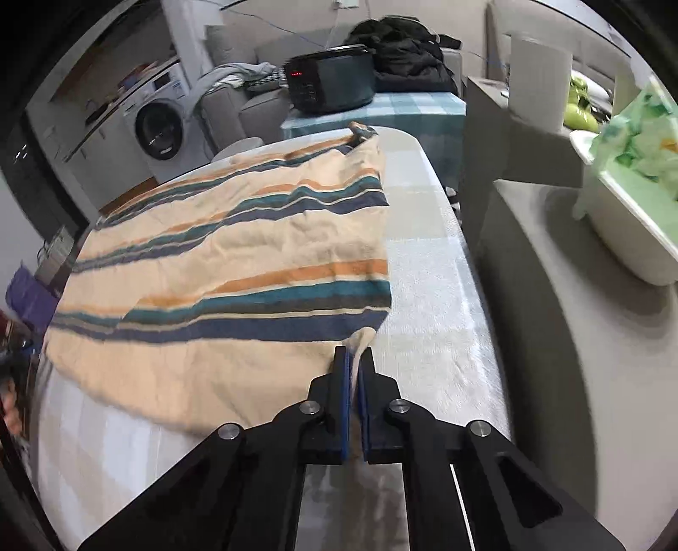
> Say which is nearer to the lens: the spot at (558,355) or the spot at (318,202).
The spot at (558,355) is in front.
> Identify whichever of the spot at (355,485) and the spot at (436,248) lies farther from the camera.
The spot at (436,248) lies farther out.
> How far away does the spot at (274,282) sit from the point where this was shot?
About 17.6 centimeters from the camera.
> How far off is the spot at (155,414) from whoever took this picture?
About 13.2 centimeters from the camera.
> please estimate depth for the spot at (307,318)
Its depth is about 16.1 centimeters.
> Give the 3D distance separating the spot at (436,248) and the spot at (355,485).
16.3 centimeters
